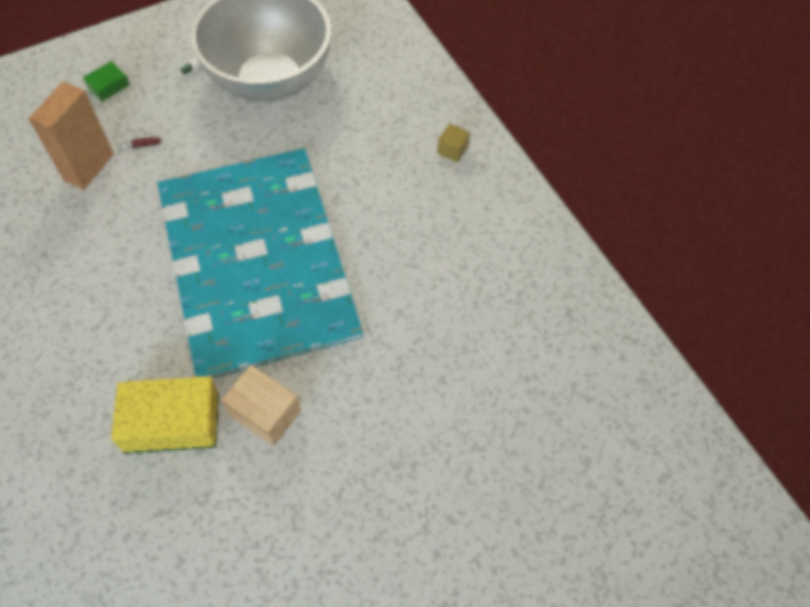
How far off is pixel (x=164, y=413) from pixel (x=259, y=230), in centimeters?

23.1

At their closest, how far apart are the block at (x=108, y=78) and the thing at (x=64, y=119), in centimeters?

6.5

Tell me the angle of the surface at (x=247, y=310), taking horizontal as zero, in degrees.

0

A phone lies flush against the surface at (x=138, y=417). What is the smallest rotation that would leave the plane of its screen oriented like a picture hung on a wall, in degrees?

90

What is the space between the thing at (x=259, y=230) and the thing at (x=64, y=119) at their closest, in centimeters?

7.1

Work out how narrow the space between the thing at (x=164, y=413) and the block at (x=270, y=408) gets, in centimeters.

1.0

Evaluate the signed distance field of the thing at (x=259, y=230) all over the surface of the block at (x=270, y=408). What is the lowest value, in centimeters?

1.5

